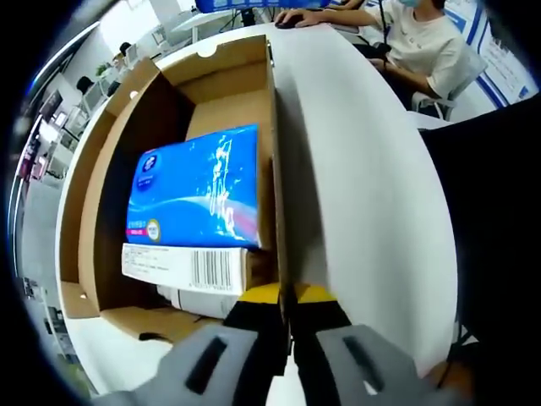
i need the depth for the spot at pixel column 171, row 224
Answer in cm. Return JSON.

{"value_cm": 11.2}

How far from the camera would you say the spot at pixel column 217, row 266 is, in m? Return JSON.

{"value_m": 0.095}

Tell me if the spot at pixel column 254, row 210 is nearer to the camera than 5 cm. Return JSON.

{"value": false}

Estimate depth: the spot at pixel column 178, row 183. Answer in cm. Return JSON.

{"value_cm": 12.1}

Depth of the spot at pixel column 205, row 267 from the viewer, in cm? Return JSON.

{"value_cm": 9.5}

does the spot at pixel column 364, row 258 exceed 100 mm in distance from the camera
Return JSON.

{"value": true}

